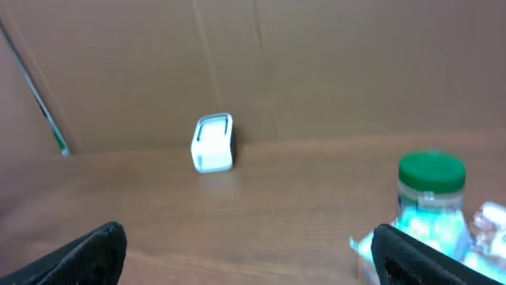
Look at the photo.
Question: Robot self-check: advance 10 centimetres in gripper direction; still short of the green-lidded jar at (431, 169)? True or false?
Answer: True

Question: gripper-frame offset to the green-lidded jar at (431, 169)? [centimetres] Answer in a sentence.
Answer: Move the gripper 20.7 centimetres to the right, 8.0 centimetres down and 18.4 centimetres forward.

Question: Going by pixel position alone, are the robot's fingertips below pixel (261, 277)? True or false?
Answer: False.

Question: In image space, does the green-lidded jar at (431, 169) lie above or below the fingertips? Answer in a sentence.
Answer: The green-lidded jar at (431, 169) appears above the fingertips in the picture.

